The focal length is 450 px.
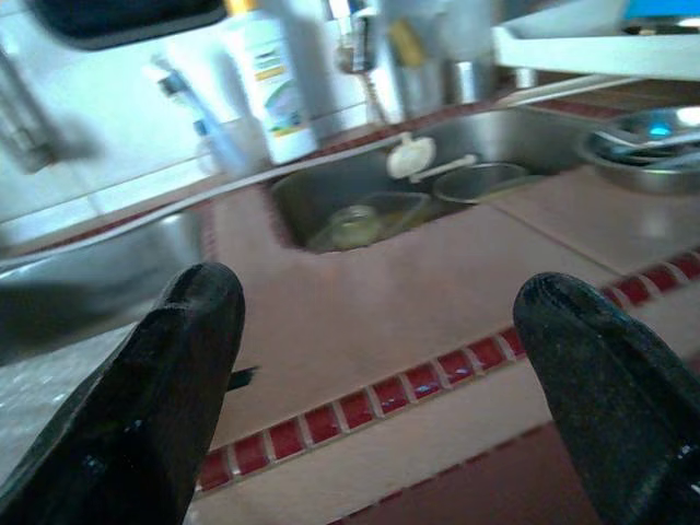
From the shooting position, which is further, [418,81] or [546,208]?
[418,81]

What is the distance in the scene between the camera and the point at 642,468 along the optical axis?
0.06 m

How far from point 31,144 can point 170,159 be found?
0.17 meters

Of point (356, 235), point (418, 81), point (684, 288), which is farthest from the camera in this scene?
point (418, 81)

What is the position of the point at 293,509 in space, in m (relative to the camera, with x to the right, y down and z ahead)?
(-0.032, 0.130, 0.232)

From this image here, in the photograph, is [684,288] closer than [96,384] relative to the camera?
No

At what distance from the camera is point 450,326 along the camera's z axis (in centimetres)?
25.9

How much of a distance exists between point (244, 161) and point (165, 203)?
13.9cm

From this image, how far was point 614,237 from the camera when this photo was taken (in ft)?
0.96

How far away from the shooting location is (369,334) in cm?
27.3

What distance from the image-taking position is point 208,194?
60.0cm

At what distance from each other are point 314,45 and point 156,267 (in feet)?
1.33

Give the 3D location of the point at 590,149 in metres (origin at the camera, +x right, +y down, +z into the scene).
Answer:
(0.204, -0.098, 0.377)

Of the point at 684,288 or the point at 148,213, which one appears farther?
the point at 148,213

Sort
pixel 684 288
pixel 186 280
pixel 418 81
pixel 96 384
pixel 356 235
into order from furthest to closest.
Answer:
pixel 418 81, pixel 356 235, pixel 684 288, pixel 186 280, pixel 96 384

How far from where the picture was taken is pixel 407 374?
0.24 metres

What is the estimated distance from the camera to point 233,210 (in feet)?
1.78

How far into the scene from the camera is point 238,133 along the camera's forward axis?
591 mm

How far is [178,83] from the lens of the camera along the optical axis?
1.758ft

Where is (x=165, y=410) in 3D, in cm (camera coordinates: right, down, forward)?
(-2.8, 2.2, 6.5)

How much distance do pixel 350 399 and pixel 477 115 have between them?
0.56 meters

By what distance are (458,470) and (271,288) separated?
190 mm

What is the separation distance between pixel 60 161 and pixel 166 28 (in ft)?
0.80
